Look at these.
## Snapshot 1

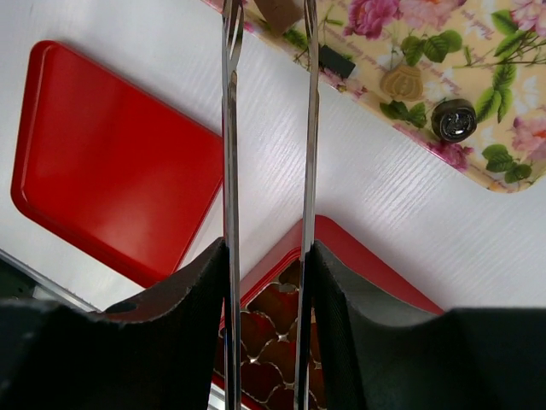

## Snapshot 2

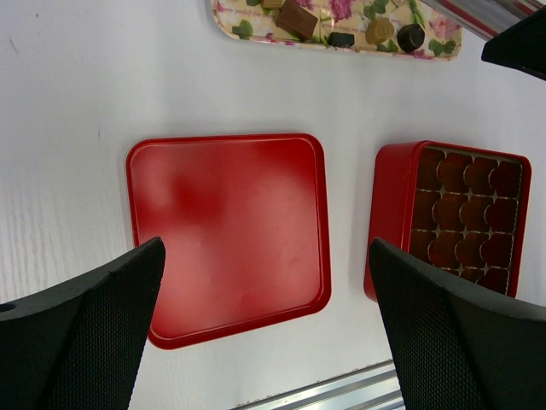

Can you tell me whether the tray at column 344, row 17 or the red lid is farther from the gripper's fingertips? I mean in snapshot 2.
tray
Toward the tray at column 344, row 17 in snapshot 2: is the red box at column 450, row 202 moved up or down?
up
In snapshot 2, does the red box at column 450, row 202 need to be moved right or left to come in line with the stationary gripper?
left
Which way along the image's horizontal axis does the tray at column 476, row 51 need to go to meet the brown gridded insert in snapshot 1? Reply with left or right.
left
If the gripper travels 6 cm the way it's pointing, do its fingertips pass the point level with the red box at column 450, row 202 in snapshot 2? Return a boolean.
False
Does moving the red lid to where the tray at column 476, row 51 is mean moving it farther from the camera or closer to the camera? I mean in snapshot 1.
closer
